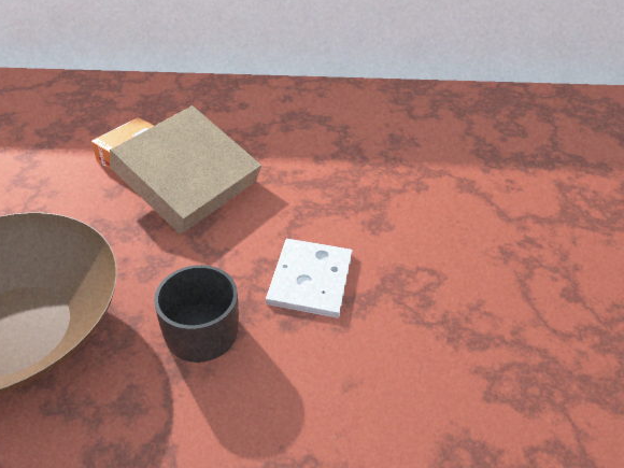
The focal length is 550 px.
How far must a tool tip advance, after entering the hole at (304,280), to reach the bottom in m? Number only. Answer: 0.004
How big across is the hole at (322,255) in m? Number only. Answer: 0.016
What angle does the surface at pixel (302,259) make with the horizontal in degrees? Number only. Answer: 0
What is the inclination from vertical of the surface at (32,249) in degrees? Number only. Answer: 48
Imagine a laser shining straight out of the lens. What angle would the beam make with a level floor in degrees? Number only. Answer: 43
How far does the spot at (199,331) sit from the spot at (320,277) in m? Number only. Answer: 0.158
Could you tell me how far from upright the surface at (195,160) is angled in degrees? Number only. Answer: 71
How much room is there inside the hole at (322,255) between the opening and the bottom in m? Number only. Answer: 0.005
